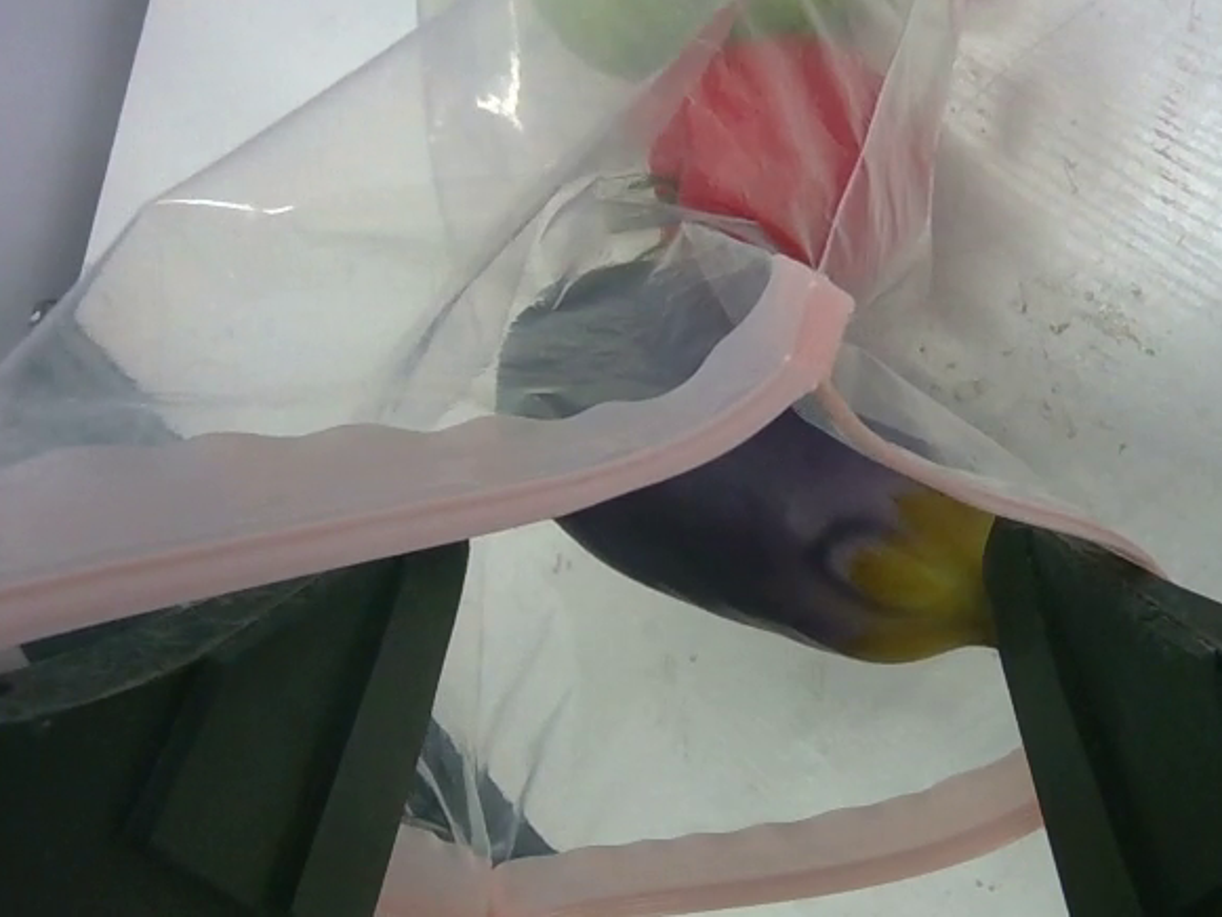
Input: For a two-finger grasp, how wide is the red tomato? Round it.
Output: 5 cm
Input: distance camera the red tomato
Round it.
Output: 23 cm
